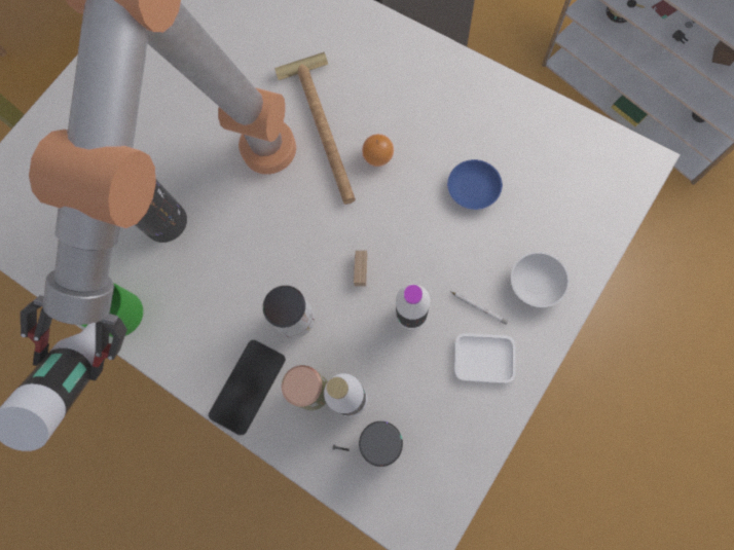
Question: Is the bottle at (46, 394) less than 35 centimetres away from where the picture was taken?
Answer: Nope

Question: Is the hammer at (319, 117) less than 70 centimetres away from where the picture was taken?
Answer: Nope

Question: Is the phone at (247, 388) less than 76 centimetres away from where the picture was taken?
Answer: Nope

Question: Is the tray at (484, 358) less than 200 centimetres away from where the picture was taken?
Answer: Yep

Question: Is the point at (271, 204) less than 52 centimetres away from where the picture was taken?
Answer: Nope

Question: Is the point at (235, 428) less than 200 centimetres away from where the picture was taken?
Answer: Yep

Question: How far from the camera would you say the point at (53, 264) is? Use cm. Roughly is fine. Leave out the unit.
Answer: 115

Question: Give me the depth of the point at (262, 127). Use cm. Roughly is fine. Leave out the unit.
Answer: 102

